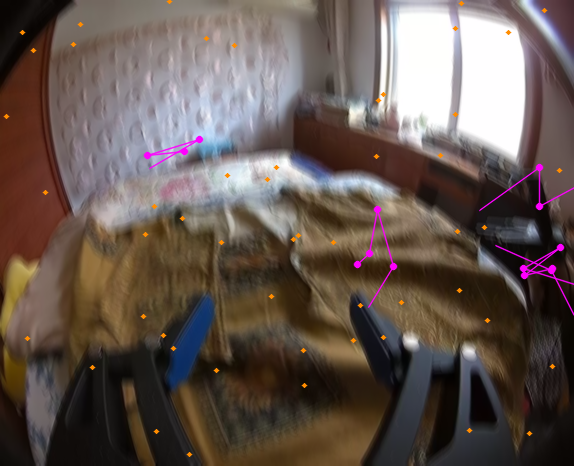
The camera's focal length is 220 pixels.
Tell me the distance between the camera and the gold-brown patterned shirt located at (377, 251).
approximately 247mm
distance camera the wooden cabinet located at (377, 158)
approximately 1435mm
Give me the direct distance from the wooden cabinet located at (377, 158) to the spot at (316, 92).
approximately 1229mm
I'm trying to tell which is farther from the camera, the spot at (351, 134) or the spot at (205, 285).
the spot at (351, 134)
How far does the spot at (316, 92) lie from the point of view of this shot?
approximately 2021mm
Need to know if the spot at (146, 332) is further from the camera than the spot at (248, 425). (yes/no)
yes
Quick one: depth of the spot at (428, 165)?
approximately 1101mm
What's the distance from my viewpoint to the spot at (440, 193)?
approximately 1280mm
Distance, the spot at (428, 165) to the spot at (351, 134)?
approximately 695mm
